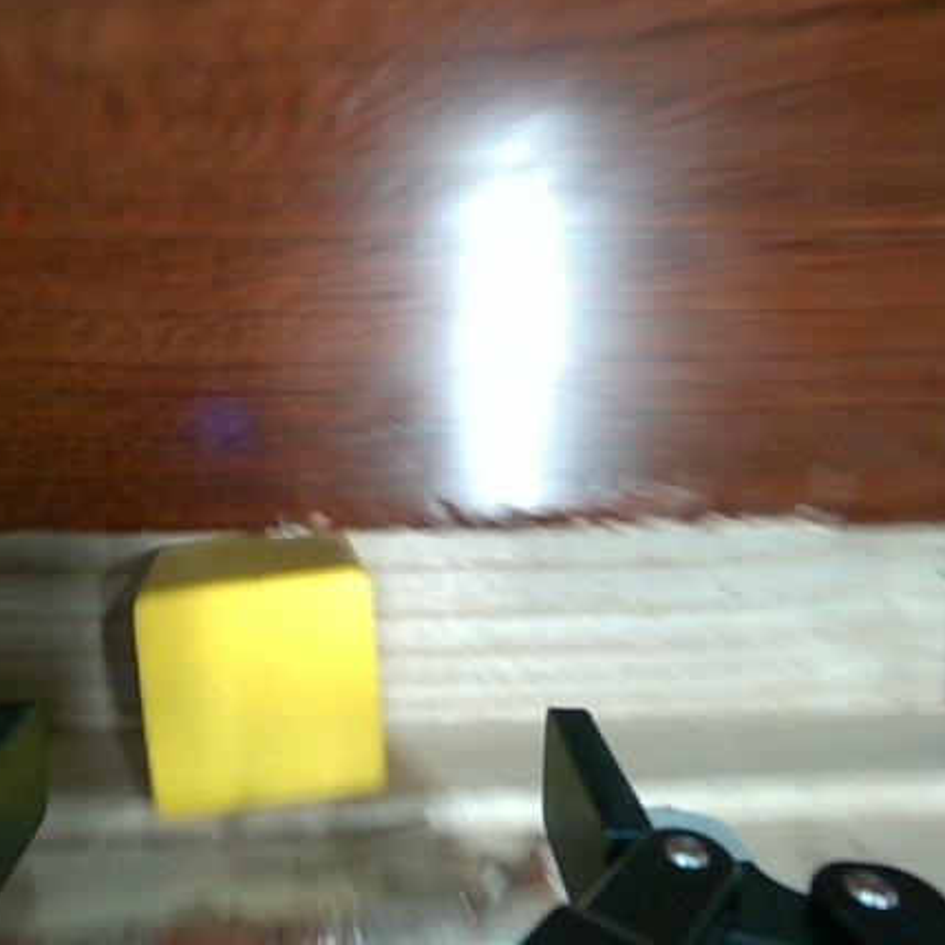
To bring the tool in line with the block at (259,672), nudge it left.
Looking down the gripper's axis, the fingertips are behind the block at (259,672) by 0.021 meters.
